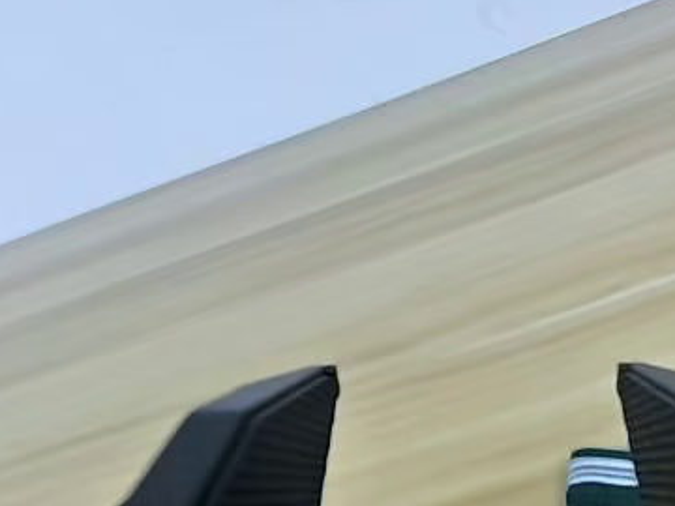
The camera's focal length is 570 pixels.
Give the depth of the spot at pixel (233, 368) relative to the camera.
It's 32.3 cm away.
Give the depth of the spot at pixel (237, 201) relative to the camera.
It's 54.8 cm away.
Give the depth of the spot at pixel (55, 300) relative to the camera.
It's 50.8 cm away.
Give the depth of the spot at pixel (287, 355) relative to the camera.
It's 31.2 cm away.
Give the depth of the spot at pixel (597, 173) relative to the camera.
It's 35.2 cm away.
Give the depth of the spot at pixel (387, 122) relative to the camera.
It's 57.5 cm away.
